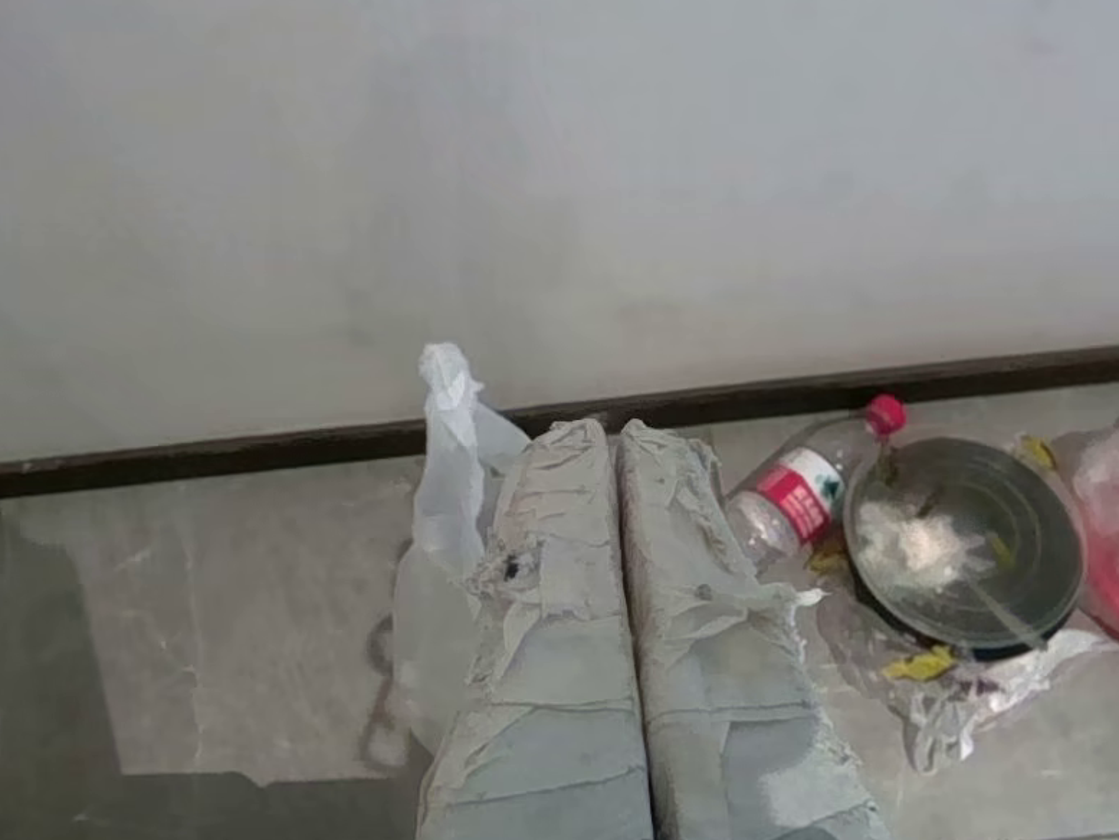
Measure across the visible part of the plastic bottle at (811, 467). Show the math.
Physical span ≈ 6.2 cm
Endpoints: (787, 441), (839, 497)
Span in pixels = √((839 − 787)² + (497 − 441)²) = 76 px
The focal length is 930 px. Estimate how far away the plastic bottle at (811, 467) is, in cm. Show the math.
Depth = focal length × physical span ÷ span in pixels = 930 × 6.2 ÷ 76 = 75.9 cm
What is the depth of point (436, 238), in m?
0.582
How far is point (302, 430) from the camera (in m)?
0.798
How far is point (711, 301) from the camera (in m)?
0.671
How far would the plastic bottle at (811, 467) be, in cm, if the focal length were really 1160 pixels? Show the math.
Depth = focal length × physical span ÷ span in pixels = 1160 × 6.2 ÷ 76 = 94.6 cm
